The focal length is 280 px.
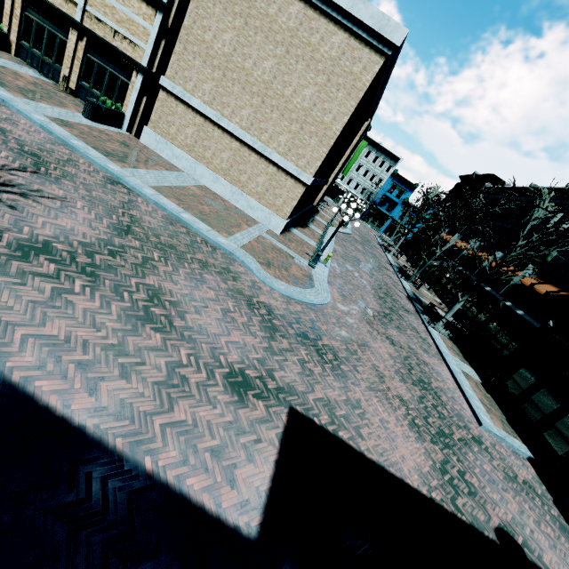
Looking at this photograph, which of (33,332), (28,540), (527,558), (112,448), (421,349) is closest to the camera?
(28,540)

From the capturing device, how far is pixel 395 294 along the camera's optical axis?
816 inches

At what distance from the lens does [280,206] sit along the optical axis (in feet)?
51.2

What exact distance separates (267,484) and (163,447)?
5.71 ft

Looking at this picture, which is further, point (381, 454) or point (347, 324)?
point (347, 324)

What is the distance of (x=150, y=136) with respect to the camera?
51.4 feet

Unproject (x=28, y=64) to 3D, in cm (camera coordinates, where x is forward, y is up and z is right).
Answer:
(1595, 1233, -1438)

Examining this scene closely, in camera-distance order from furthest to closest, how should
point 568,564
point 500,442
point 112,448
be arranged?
point 500,442 > point 568,564 > point 112,448

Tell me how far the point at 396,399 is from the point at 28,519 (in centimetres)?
856

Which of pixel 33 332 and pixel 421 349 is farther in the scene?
pixel 421 349

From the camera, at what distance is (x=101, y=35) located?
14547 millimetres

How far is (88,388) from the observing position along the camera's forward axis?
4.21 metres

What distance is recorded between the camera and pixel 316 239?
2045 centimetres

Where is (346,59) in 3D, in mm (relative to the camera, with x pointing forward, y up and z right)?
(12875, 10199, 2796)

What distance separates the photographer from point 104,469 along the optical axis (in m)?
3.56

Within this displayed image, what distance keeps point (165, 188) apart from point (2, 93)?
650 centimetres

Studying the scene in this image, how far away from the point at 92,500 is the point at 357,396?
6.26 m

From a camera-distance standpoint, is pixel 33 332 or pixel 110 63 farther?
pixel 110 63

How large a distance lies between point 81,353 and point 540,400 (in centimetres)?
1622

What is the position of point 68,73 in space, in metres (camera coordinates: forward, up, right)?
(15.38, 11.42, -11.66)

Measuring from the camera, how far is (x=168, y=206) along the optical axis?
10.7 meters

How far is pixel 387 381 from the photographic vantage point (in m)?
9.44

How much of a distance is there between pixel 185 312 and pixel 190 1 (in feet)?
51.1
